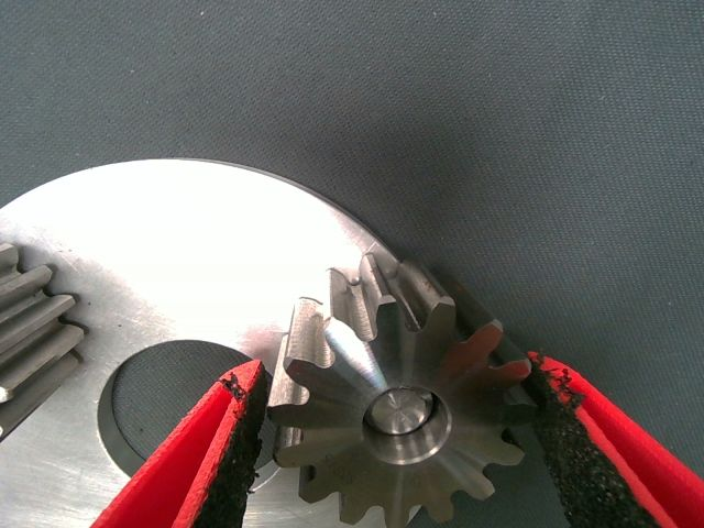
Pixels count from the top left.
Prompt: I want to know how far pixel (572,123) is from the camera.
Options: 3.8 cm | 6.2 cm | 16.6 cm | 10.1 cm
Response: 10.1 cm

Prompt: How far away from the viewer does pixel (149,83) sit?
Options: 2.8 cm | 9.3 cm | 5.1 cm
Response: 9.3 cm

Prompt: I'd like the distance from the camera to the smaller gear near (396,418).
Options: 8.3 cm | 5.1 cm
Response: 8.3 cm

Prompt: I'd like the distance from the camera to the round silver plate near (165,253).
Options: 2.1 cm | 4.5 cm | 9.6 cm | 20.6 cm
Response: 9.6 cm

Prompt: For this image, determine the depth of pixel (407,495).
Options: 8.4 cm | 5.0 cm | 23.1 cm | 13.9 cm
Response: 8.4 cm

Prompt: What's the camera's distance to pixel (15,306)?
Options: 8.7 cm | 18.2 cm | 38.0 cm | 4.2 cm
Response: 8.7 cm

Prompt: please estimate depth for pixel (113,449)
Options: 11.4 cm | 7.1 cm | 4.4 cm
Response: 11.4 cm

